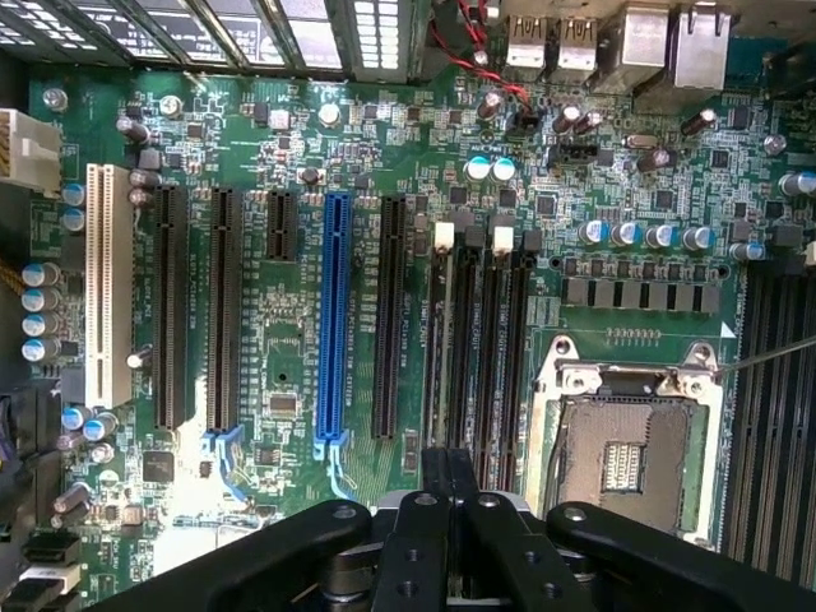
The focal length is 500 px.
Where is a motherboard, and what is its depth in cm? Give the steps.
Location: (324, 281)
Edges: (50, 335), (742, 309)
Apparent span = √((742 - 50)² + (335 - 309)²) = 692 px
Physical span ≈ 26.6 cm
Distance from the camera = focal length · physical span / apparent span = 500 · 26.6 / 692 = 19.2 cm
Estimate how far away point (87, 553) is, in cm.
19.5
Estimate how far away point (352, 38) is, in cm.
15.1
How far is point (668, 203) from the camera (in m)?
0.191
